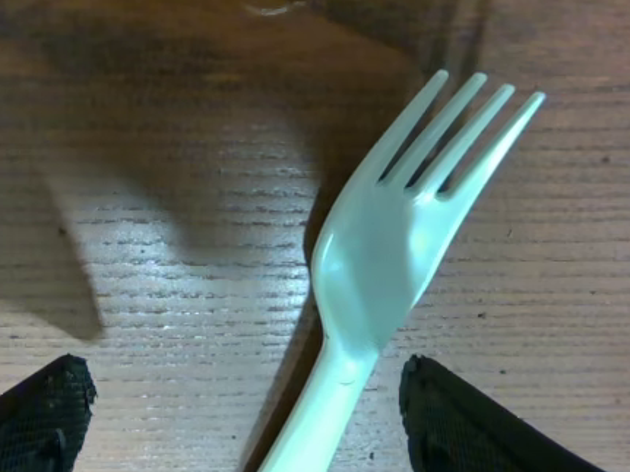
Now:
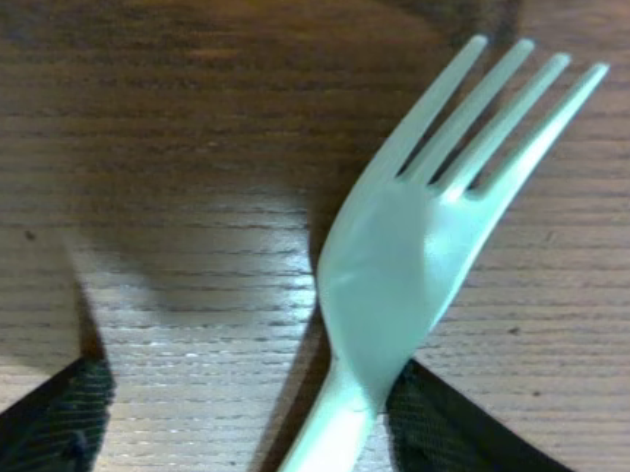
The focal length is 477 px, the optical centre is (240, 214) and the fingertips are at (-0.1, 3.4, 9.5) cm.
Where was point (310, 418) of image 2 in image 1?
[303, 395]
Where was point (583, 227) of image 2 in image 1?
[538, 224]
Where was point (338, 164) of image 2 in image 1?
[328, 171]
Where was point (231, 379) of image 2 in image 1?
[234, 359]
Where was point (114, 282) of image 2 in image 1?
[133, 272]
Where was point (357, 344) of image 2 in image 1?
[346, 327]
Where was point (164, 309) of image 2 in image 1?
[176, 295]
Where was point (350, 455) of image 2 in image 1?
[338, 428]
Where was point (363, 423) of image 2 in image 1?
[349, 396]
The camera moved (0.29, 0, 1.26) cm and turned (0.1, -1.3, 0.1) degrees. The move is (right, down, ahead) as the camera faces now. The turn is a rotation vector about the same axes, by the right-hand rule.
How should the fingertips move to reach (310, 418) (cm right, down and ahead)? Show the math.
In image 1: (303, 395)
Lens distortion: small
With the camera's turn undone = (303, 395) rotated by (-0.1, 1.3, -0.1) degrees = (314, 396)
Shift in y = 396 - 418 = -22 px
Pixels from centre = 396 - 214 = 182 px
Depth = (focal length · move down - pixels from centre · move ahead) / shift = (477 · 0 - 182 · 1.26) / (-22) = (0 - 229.32) / (-22) = -229.32 / (-22) = 10.4 cm
Right of the camera = (x - centre x) · depth / focal length = (310 - 240) · 10.4 / 477 = 1.5 cm
Down from the camera = (y - centre y) · depth / focal length = (418 - 214) · 10.4 / 477 = 4.4 cm
From the fingertips = (right, down, depth) - fingertips = (1.5, 4.4, 10.4) - (-0.1, 3.4, 9.5) = (1.6, 1.0, 0.9) cm
Would closing now pinch that exact spot? maybe
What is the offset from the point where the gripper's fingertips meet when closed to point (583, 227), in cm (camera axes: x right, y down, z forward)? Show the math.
In image 1: (538, 224)
Lens distortion: small
With the camera's turn undone = (538, 224) rotated by (-0.1, 1.3, -0.1) degrees = (553, 224)
Shift in x = 553 - 583 = -30 px
Pixels from centre = 553 - 240 = 313 px
Depth = (focal length · move right - pixels from centre · move ahead) / shift = (477 · 0.29 - 313 · 1.26) / (-30) = (138.33 - 394.38) / (-30) = -256.05 / (-30) = 8.5 cm
Right of the camera = (x - centre x) · depth / focal length = (583 - 240) · 8.5 / 477 = 6.1 cm
Down from the camera = (y - centre y) · depth / focal length = (227 - 214) · 8.5 / 477 = 0.2 cm
From the fingertips = (right, down, depth) - fingertips = (6.1, 0.2, 8.5) - (-0.1, 3.4, 9.5) = (6.2, -3.2, -1.0) cm
Would closing now pinch that exact spot? no
